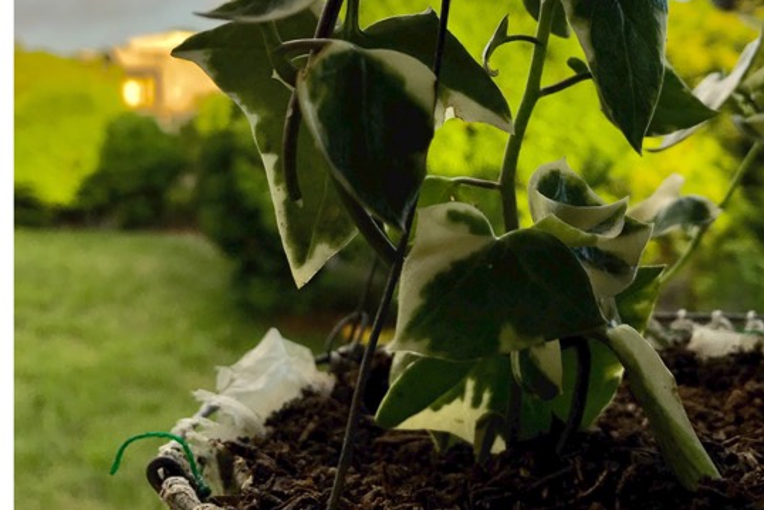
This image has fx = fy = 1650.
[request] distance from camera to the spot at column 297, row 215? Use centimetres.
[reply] 46.5 cm
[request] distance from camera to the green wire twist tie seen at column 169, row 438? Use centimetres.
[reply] 51.6 cm
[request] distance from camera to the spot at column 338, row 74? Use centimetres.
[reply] 39.2 cm
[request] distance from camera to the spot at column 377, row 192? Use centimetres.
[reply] 38.1 cm
